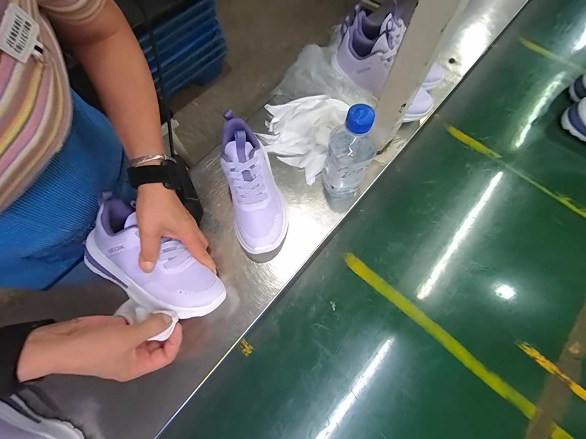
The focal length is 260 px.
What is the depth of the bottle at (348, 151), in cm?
37.6
